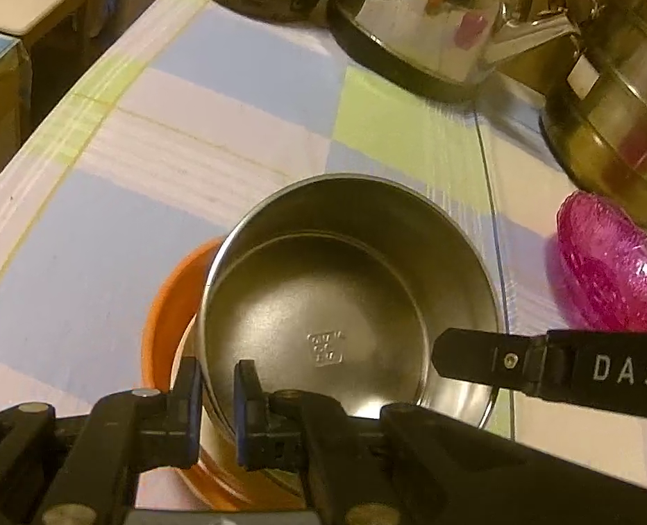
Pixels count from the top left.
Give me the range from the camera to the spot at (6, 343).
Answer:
235 mm
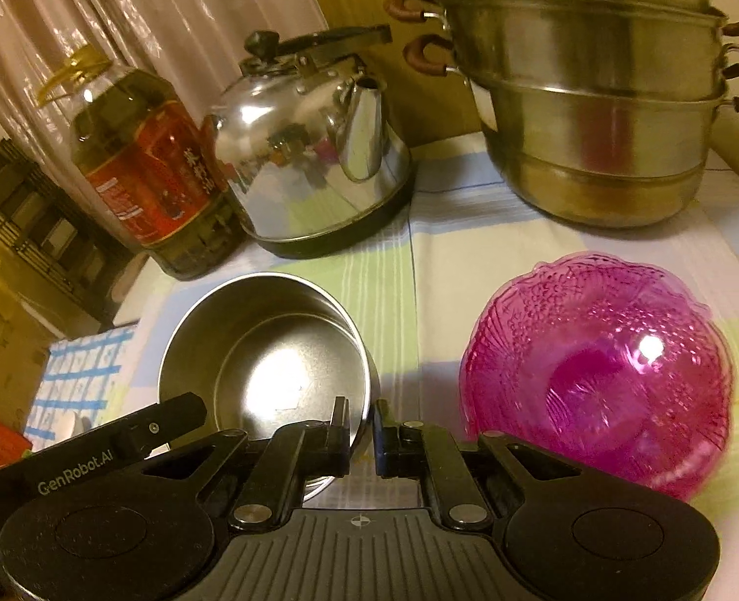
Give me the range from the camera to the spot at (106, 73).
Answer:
291 mm
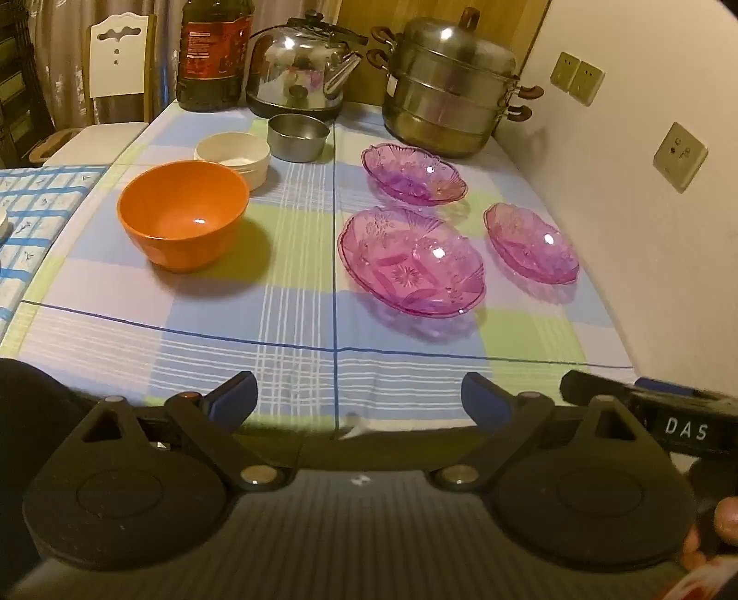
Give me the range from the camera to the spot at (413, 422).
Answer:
307 mm
